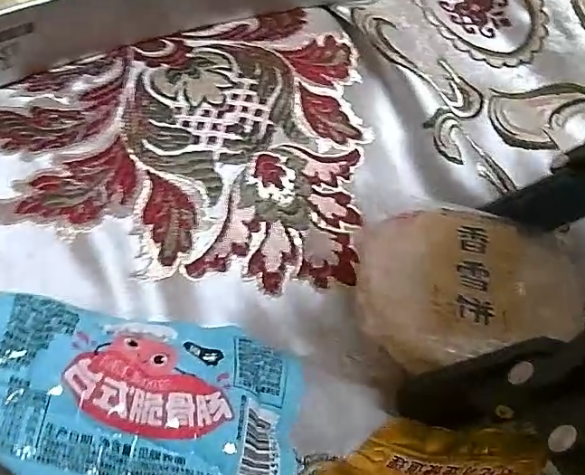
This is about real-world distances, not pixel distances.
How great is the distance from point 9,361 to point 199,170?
96 mm

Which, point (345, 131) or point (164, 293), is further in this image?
point (345, 131)

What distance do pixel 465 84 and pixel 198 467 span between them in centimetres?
22.3

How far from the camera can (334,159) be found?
255 millimetres

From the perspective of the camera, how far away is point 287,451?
0.174 metres

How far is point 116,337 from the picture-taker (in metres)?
0.177

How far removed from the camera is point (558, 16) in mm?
309

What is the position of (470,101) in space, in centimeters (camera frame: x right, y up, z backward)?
(8.0, 6.5, -29.9)

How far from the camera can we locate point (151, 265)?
0.208 m

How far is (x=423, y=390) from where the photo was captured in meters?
0.176

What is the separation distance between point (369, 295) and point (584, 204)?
84 mm

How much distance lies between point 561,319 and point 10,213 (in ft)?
0.560

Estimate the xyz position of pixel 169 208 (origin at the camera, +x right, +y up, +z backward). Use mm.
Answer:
(-40, 10, -221)

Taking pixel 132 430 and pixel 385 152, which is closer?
pixel 132 430

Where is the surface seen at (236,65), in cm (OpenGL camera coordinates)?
(-2.1, 6.7, -25.6)

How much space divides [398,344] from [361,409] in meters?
0.022

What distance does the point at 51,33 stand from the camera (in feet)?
0.737

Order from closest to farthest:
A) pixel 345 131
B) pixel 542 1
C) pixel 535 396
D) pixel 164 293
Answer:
pixel 535 396, pixel 164 293, pixel 345 131, pixel 542 1

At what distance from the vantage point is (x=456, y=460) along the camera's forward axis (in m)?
0.158

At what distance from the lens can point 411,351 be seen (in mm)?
185

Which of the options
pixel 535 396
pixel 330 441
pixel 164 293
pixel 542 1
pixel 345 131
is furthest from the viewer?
pixel 542 1

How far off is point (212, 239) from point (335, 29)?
128mm

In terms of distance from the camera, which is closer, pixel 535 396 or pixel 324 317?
pixel 535 396
